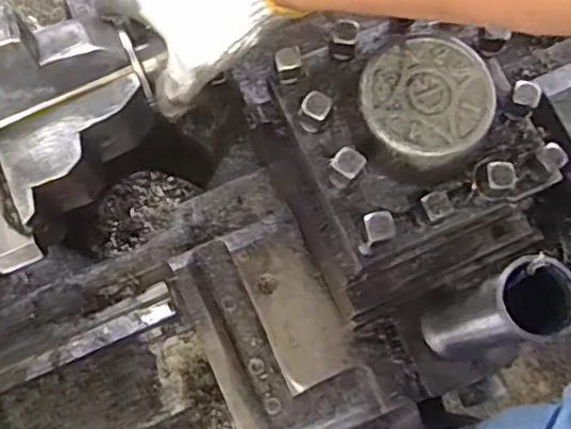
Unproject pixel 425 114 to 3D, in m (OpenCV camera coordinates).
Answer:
(0.084, -0.060, 0.398)

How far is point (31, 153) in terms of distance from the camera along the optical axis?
44.6 cm

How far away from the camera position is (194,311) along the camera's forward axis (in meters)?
0.584

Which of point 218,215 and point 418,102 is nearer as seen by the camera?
point 418,102

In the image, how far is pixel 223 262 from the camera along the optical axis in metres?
0.597

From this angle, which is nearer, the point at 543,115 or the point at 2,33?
the point at 2,33

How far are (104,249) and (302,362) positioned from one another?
2.360 feet

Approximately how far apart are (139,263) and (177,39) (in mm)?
253

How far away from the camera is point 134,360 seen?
26.12 inches

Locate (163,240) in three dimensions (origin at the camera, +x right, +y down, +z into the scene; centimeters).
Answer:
(-11.5, 2.4, 62.3)

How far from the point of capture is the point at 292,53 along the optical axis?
427 millimetres

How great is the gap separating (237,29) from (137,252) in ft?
0.913

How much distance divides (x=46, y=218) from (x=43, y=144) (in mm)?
56

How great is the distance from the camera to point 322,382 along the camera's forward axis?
0.564 meters

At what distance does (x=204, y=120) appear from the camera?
0.756 m

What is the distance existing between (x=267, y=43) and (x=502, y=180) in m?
0.280

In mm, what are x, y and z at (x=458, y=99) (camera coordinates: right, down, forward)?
(105, -69, 401)

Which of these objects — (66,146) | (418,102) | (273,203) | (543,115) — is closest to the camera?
(418,102)

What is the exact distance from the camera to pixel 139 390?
2.174ft

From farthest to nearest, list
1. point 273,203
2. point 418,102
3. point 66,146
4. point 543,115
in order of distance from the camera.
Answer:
point 273,203, point 543,115, point 66,146, point 418,102

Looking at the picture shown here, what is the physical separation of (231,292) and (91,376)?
170 mm

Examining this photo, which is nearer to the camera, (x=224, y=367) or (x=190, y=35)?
(x=190, y=35)

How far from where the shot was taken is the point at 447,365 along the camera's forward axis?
54.9 cm
